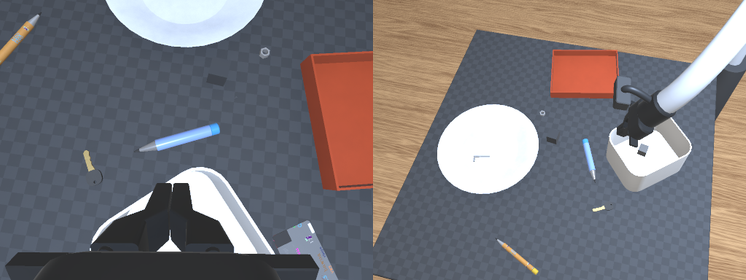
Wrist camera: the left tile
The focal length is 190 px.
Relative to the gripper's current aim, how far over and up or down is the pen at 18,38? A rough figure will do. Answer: 24 cm left; 11 cm up
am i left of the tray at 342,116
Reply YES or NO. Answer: YES
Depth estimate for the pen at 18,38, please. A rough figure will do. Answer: 28 cm
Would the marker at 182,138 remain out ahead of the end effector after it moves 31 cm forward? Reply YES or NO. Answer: NO
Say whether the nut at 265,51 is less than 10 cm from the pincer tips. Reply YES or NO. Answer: NO
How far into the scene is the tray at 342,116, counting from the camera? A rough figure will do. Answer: 27 cm
